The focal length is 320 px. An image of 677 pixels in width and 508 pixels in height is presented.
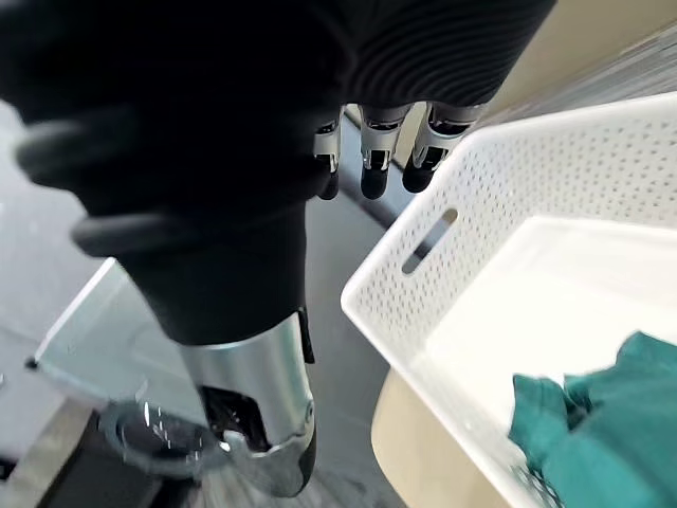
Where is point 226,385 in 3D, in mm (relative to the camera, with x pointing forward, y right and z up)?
(68, -22, -26)

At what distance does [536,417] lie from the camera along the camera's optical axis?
24.6cm

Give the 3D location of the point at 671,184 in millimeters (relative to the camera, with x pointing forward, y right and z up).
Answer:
(237, 258, 59)

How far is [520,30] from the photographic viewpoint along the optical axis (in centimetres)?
7.2

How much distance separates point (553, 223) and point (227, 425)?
401mm

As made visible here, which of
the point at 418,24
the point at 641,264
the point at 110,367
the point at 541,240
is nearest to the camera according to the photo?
the point at 418,24

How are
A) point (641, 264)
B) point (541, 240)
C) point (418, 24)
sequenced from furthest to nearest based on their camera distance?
point (541, 240) > point (641, 264) > point (418, 24)

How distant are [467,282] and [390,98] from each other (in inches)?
14.38

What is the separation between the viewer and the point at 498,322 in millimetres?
378

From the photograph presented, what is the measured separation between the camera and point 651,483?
0.153 meters

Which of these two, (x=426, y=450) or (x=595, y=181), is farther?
(x=426, y=450)

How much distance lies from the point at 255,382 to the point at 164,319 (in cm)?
2.3

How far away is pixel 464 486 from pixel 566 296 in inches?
8.54

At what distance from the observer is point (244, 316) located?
2.47 inches

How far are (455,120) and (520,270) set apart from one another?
32.6 centimetres

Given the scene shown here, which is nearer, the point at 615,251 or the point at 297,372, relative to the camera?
the point at 297,372

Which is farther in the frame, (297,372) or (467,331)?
(467,331)

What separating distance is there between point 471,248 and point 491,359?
0.438 ft

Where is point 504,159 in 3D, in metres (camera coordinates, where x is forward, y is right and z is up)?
(0.344, 0.187, 0.112)

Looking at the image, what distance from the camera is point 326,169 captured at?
0.221 ft

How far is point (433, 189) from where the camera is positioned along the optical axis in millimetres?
368

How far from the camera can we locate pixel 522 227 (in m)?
0.387

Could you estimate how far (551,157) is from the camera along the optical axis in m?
0.304
